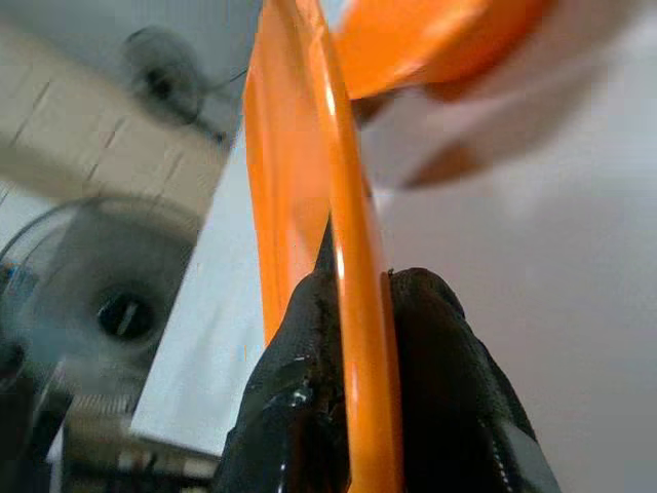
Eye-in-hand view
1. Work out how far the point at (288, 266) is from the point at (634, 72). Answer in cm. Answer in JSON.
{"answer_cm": 15.6}
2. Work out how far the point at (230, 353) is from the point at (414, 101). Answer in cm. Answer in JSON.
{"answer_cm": 25.9}
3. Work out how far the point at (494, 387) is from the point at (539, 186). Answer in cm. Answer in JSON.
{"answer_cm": 13.2}
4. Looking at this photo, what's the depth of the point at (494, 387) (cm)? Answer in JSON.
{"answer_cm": 6.2}
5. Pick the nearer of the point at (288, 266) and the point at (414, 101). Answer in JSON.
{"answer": "point at (288, 266)"}
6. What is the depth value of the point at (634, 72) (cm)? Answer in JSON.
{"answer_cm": 15.7}
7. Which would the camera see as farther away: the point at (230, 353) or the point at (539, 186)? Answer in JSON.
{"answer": "point at (230, 353)"}
